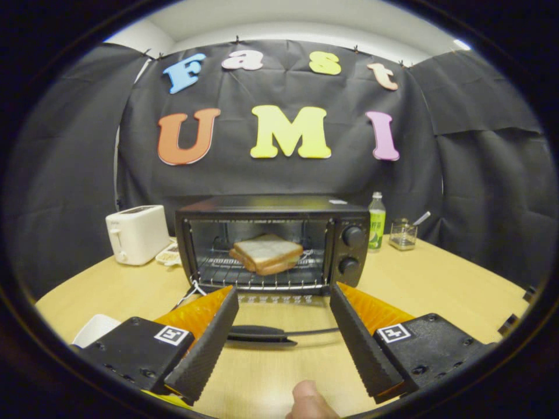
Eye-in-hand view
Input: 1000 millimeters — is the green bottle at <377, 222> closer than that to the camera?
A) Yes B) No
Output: A
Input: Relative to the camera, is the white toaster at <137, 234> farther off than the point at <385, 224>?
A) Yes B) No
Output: B
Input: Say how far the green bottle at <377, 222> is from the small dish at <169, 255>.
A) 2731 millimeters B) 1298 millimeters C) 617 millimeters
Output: C
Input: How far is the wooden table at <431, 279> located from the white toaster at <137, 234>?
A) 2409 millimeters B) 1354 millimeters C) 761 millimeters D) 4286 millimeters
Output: C
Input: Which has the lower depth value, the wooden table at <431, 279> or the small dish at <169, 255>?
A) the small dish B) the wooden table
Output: B
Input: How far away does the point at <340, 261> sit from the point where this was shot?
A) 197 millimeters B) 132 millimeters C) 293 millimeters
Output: C
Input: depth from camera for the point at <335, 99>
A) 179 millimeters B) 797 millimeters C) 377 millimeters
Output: B
